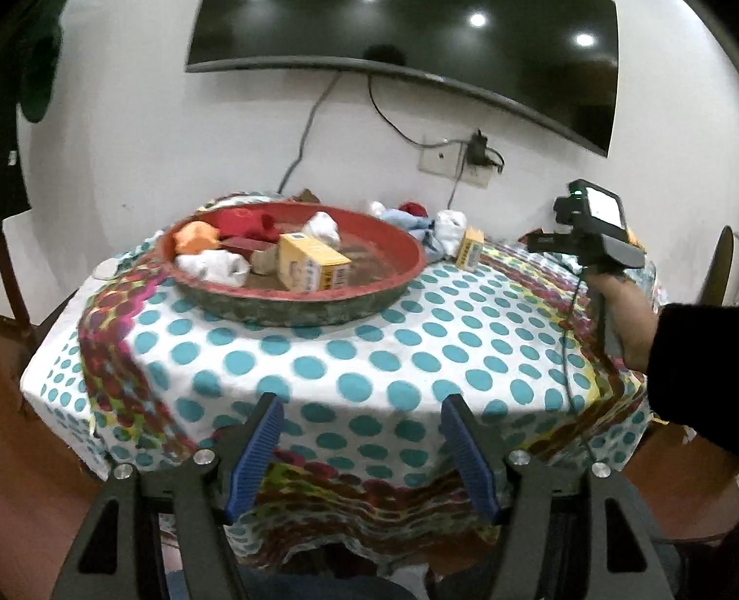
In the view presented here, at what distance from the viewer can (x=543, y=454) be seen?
25.3cm

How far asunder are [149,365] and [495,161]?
729mm

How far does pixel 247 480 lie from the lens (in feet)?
0.228

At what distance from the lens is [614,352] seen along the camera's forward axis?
0.254 m

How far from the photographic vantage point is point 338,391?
19.6 cm

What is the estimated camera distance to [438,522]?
1.069 feet

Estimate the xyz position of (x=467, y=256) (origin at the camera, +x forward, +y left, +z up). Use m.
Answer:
(0.426, -0.146, 0.065)

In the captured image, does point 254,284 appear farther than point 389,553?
No

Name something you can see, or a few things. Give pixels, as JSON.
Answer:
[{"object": "counter", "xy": [55, 340]}]

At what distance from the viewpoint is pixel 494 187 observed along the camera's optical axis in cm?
63.5

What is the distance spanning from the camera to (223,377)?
0.186 meters

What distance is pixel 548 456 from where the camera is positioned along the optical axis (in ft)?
0.843

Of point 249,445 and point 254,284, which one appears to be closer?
point 249,445

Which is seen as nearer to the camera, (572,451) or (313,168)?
(572,451)

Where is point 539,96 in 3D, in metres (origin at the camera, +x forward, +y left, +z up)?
(0.436, -0.353, 0.427)

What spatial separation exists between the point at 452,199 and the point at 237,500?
2.267ft

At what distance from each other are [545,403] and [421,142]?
1.852 feet

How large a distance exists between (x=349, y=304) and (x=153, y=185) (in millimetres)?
666
